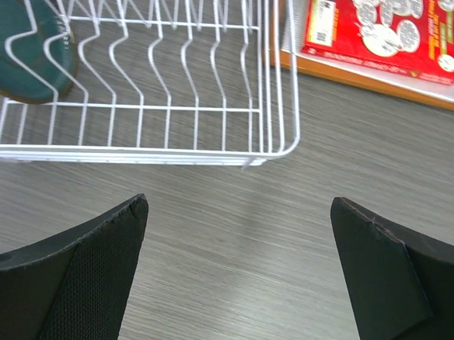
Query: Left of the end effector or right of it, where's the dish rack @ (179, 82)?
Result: Left
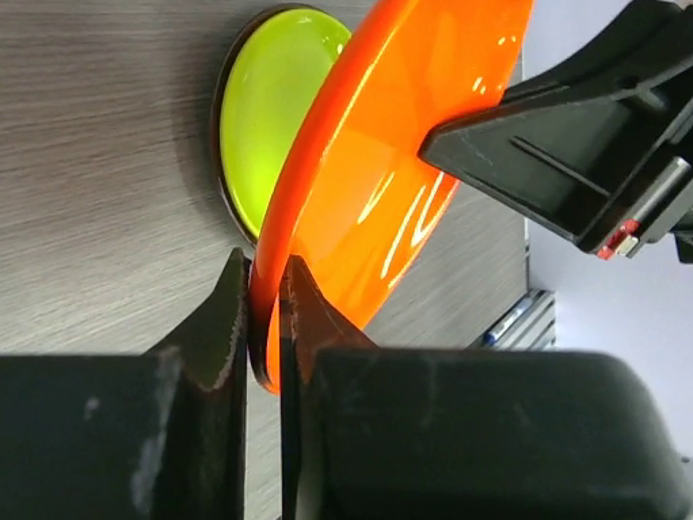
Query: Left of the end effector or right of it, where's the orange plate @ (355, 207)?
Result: Right
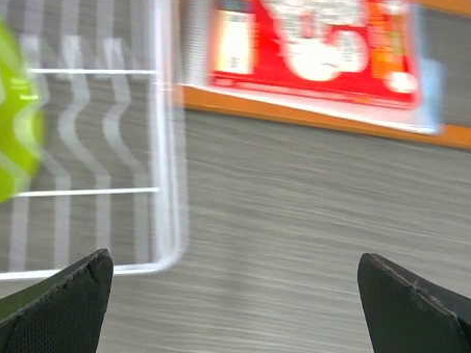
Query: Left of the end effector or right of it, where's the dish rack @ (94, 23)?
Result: Left
